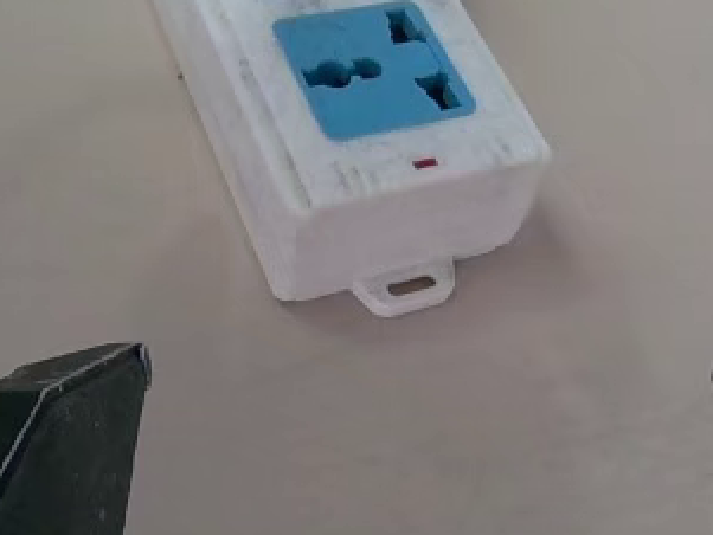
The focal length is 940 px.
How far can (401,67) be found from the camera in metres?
0.194

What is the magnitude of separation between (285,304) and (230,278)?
0.042ft

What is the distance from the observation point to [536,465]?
7.26 inches

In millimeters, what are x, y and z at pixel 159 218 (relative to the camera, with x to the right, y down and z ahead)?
(-43, -11, 204)

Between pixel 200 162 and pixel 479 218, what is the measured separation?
66 mm

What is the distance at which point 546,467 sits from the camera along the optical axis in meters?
0.184

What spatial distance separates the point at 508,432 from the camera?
0.188m

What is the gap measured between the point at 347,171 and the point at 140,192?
2.17 inches

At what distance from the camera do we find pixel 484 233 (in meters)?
0.201

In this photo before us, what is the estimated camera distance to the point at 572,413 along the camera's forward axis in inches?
7.62

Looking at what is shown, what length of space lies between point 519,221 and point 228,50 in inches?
2.79

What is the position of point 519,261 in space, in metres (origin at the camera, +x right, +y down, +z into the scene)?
(0.037, -0.001, 0.215)

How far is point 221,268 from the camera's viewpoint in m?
0.200

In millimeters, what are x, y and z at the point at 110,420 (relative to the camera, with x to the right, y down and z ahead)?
(-24, 15, 91)

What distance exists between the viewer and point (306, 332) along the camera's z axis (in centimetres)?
19.5

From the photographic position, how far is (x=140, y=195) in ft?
0.677

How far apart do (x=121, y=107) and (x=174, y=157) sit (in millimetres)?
19
